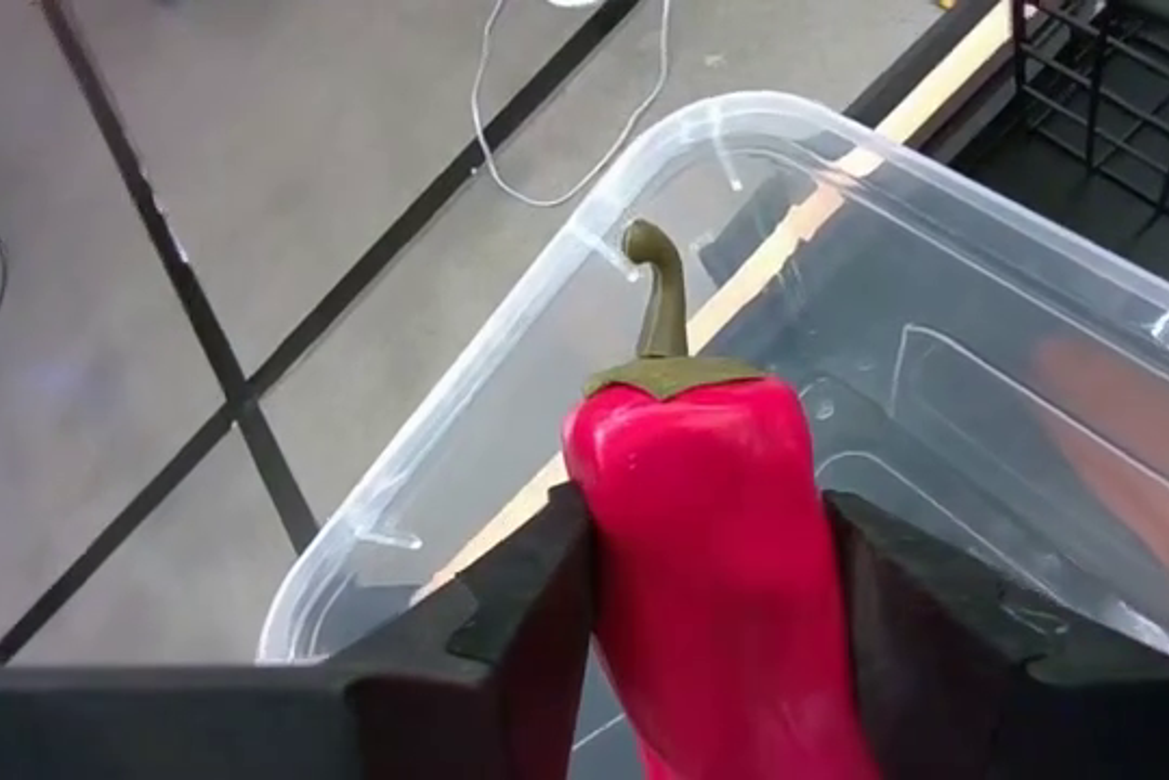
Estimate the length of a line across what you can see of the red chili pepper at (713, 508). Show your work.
True span: about 3.0 cm
Opposite edges: (593, 532), (816, 488)
Span in pixels = sqrt((816 - 593)^2 + (532 - 488)^2) = 227 px
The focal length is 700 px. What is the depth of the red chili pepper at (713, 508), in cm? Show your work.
Distance from the camera = focal length * true span / span in pixels = 700 * 3.0 / 227 = 9.3 cm
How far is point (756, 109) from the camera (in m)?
0.152
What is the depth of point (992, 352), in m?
0.168
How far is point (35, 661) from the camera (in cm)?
175.0
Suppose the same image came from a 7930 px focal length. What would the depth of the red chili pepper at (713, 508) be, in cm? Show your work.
Distance from the camera = focal length * true span / span in pixels = 7930 * 3.0 / 227 = 104.8 cm
